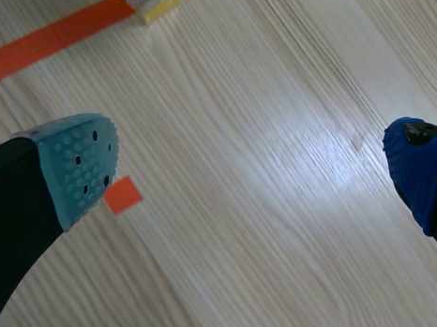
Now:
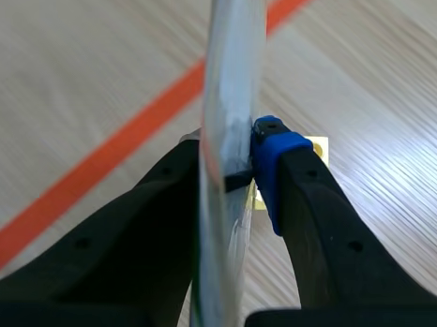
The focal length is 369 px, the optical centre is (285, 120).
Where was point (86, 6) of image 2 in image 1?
out of view
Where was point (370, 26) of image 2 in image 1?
out of view
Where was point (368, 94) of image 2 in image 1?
[361, 13]
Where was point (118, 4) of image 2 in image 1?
out of view
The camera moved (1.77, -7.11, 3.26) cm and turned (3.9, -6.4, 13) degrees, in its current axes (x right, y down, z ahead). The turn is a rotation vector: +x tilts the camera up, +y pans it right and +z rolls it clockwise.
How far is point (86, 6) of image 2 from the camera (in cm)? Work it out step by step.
In image 1: out of view, so can't triangulate
Estimated depth ~ 28.8 cm
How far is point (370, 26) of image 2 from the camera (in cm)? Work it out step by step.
In image 1: out of view, so can't triangulate
Estimated depth ~ 31.8 cm
